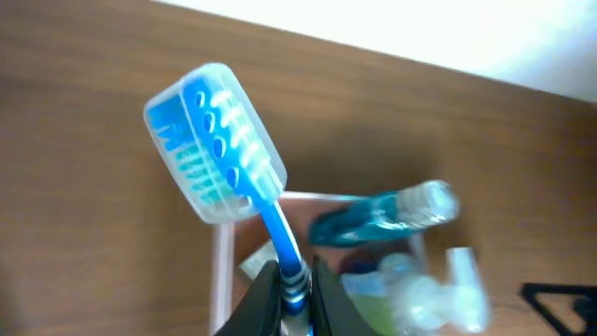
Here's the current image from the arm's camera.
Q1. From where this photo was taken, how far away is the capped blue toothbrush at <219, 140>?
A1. About 7.0cm.

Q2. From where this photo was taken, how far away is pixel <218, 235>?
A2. About 32.2cm.

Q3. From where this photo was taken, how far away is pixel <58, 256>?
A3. About 27.7cm.

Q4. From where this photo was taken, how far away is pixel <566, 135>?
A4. About 64.1cm.

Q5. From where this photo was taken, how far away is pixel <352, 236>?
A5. About 28.7cm.

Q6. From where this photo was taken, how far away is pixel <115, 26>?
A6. About 37.4cm.

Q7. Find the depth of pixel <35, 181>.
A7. About 29.1cm.

